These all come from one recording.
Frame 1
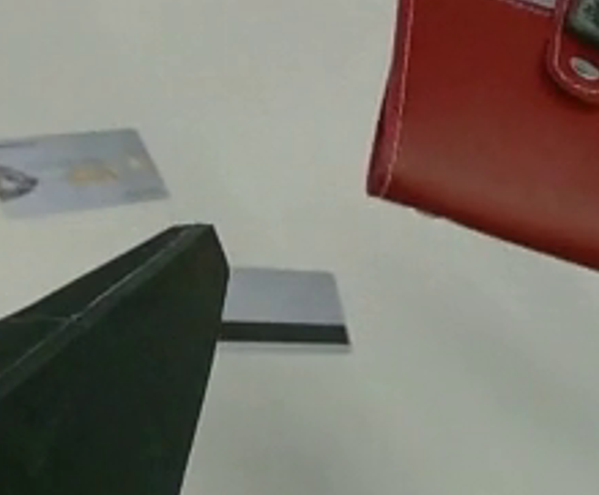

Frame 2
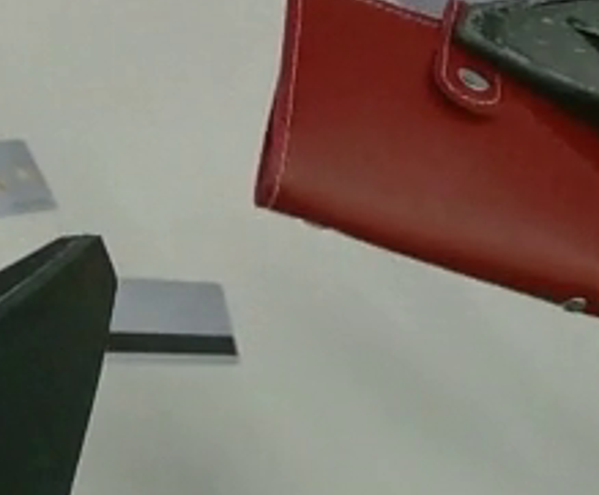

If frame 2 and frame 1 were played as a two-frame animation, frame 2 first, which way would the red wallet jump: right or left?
right
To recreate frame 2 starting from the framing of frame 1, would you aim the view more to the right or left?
right
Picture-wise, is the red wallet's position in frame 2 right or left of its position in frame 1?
left
